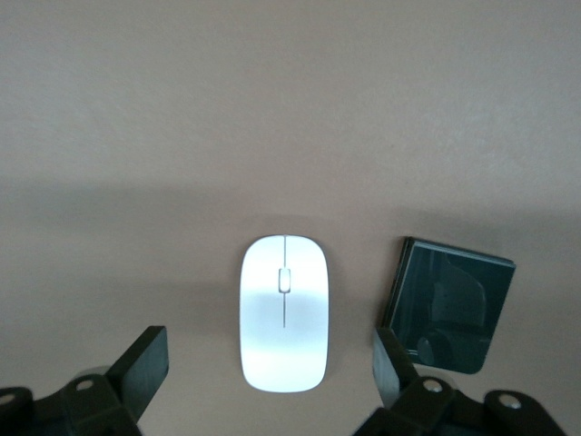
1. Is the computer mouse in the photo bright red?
No, the computer mouse is white.
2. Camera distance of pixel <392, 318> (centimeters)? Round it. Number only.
23
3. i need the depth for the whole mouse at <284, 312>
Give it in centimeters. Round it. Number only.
22
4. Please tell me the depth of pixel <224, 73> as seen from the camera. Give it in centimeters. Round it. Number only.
22
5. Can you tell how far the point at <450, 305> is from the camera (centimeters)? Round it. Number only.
23
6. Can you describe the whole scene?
A white computer mouse with a scroll wheel sits on a plain greyish-beige surface. To its right is a dark object with a shiny, reflective top, tilted slightly. Two black gripper fingers reach in from the bottom corners, and the one on the right overlaps the dark object.
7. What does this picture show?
A white computer mouse and a dark, glossy, box-like object lie on a plain surface, with black gripper fingers at the bottom of the view.
